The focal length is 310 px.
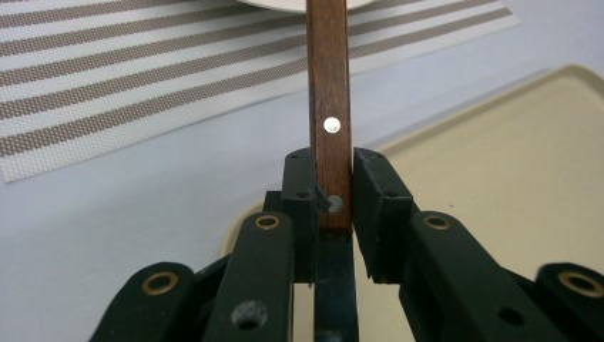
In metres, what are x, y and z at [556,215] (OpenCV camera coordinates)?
(0.179, 0.032, 0.217)

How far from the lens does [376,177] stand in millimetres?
85

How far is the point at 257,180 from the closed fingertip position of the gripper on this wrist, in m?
0.077

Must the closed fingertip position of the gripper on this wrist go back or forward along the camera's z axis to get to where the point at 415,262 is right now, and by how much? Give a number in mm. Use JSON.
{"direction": "back", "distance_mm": 40}

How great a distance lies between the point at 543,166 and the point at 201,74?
26.1cm

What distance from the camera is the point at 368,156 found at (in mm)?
96

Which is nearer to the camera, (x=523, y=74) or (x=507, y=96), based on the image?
(x=507, y=96)

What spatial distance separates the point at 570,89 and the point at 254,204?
31.9cm

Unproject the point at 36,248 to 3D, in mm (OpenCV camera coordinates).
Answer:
(-121, 35, 140)

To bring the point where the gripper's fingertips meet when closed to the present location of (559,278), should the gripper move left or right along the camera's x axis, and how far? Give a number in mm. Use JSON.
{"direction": "right", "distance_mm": 39}

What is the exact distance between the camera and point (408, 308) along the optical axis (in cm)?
7.4

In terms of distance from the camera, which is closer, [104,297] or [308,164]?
[308,164]

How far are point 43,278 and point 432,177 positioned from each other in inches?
8.54

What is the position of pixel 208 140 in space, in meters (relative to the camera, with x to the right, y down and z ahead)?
(-0.056, -0.018, 0.184)

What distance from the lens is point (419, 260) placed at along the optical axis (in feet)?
0.218

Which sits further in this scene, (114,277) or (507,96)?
(507,96)

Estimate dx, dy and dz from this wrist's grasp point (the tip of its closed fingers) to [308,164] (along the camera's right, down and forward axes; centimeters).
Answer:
(-0.8, -0.4, -1.8)

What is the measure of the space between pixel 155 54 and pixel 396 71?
18.0 centimetres

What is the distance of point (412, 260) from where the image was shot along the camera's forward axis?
7.3 cm

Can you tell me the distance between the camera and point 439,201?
19.7 centimetres

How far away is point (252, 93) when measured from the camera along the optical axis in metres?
0.207

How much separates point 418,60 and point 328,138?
0.677 feet

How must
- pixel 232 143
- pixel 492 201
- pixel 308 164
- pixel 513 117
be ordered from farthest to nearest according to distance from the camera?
pixel 513 117, pixel 492 201, pixel 232 143, pixel 308 164

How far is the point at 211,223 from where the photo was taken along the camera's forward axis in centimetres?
16.2

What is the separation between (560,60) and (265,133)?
32.7 centimetres

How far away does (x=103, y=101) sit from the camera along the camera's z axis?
179mm

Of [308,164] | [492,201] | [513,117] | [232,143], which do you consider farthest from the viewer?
[513,117]
